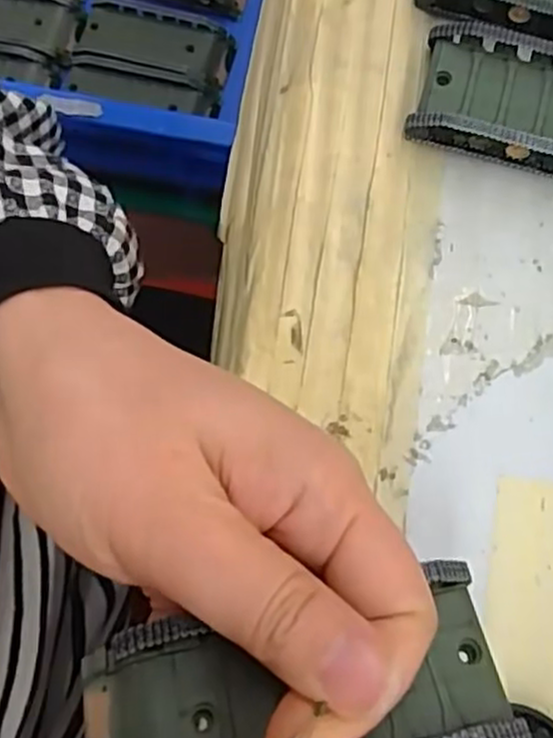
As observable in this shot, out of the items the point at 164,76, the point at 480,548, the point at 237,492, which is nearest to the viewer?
the point at 237,492

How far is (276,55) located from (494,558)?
0.194 metres

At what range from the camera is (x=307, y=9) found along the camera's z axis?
0.854 feet

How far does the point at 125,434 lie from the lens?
157 mm

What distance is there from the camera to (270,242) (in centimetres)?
24.5

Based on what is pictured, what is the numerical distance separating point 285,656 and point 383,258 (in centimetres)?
13.4

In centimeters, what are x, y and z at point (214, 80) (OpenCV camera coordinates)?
(-4.0, -18.6, 44.7)

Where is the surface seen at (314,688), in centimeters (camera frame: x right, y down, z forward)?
(0.8, 6.4, 15.4)

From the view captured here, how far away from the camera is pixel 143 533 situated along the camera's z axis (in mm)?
155

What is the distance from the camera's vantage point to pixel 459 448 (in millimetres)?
234

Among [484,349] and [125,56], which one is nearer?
[484,349]

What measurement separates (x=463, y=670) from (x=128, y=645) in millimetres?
80

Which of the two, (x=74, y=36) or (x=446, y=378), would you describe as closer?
(x=446, y=378)

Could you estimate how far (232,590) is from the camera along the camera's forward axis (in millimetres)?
155

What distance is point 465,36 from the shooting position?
240mm

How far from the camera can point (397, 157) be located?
9.66 inches

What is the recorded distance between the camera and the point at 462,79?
0.241 m

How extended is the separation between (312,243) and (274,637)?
0.131 metres

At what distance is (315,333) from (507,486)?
0.079 metres

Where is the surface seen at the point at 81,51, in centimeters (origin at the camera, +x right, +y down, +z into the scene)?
(-12.6, -20.5, 45.1)

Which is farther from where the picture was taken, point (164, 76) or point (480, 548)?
point (164, 76)

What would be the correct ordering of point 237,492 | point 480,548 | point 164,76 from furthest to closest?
point 164,76 > point 480,548 > point 237,492

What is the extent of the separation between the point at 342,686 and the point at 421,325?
0.409 feet
